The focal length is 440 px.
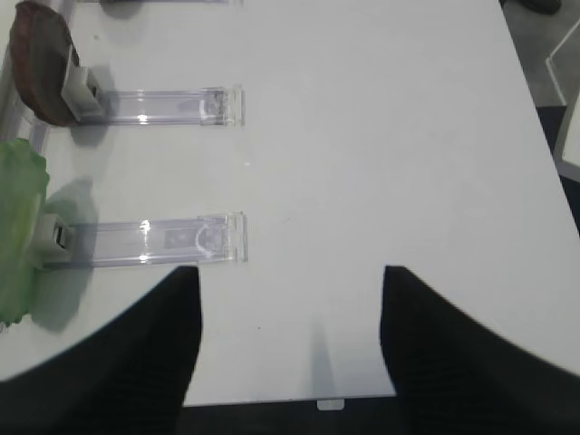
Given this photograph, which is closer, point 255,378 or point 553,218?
point 255,378

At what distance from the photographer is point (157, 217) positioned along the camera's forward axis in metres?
0.35

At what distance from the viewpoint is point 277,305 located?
1.055 feet

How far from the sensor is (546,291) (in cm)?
34.0

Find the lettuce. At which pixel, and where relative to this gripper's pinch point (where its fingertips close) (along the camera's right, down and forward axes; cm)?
(18, 227), offset (-17.2, -1.0, 15.9)

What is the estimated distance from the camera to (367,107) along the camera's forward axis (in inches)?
15.99

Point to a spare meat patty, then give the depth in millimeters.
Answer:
[42,59], 316 millimeters

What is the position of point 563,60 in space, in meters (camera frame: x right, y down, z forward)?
(0.910, -0.482, 1.500)

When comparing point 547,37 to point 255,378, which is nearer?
point 255,378

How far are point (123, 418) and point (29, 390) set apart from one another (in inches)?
0.55

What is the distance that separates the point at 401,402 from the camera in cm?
10.4

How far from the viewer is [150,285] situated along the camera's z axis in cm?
32.3

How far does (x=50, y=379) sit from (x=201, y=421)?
0.828ft

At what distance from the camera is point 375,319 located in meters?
0.32

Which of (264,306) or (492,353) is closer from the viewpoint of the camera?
(492,353)

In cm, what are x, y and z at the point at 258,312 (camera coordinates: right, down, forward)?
(-2.4, 7.8, 31.9)

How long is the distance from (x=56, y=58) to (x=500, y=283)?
1.241ft

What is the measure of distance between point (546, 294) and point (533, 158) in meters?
0.12

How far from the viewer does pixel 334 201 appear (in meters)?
0.36
